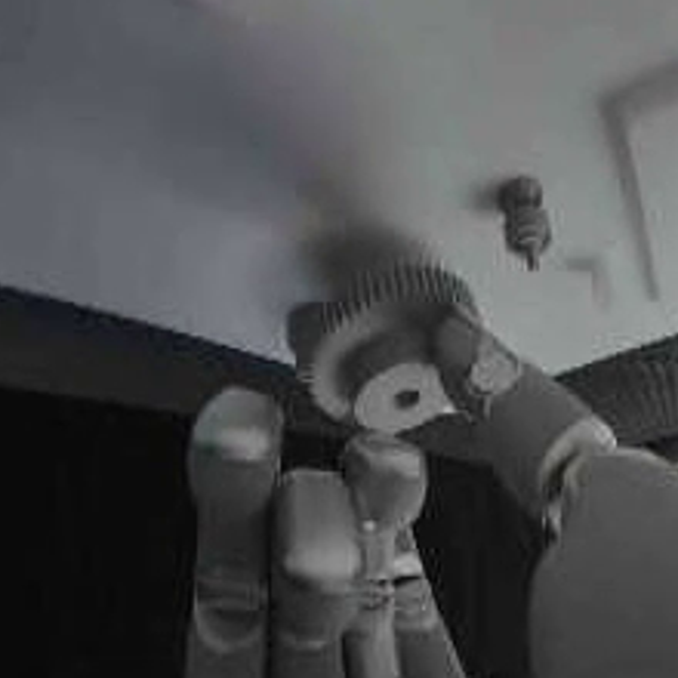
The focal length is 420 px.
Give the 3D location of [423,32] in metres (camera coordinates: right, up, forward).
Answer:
(0.013, 0.051, 0.079)

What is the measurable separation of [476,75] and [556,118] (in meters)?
0.024

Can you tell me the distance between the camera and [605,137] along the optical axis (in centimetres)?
9.2

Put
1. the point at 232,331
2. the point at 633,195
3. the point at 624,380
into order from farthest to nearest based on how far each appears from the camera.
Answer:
the point at 624,380 > the point at 232,331 > the point at 633,195

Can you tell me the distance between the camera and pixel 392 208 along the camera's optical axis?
0.124 meters

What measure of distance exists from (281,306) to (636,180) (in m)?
0.126

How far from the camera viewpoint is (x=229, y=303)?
16.1 cm

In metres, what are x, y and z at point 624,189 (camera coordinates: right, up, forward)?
(0.082, 0.042, 0.106)

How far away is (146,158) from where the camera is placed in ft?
0.334

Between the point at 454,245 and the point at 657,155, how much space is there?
6.8cm

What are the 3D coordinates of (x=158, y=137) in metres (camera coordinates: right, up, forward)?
(-0.044, 0.040, 0.097)

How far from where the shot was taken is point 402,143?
104 millimetres

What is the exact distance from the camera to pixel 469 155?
0.345ft

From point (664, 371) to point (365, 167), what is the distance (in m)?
0.271

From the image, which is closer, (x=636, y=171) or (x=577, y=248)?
(x=636, y=171)

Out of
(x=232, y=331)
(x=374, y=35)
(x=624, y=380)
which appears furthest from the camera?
(x=624, y=380)

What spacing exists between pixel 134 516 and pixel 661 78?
566 millimetres

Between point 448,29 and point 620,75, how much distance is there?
0.040 metres

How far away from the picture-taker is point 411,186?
0.116m

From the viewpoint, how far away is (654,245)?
0.115 meters

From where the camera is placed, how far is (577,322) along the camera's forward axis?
0.595 ft

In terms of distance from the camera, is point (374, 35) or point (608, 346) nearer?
point (374, 35)

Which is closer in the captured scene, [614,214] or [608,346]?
[614,214]
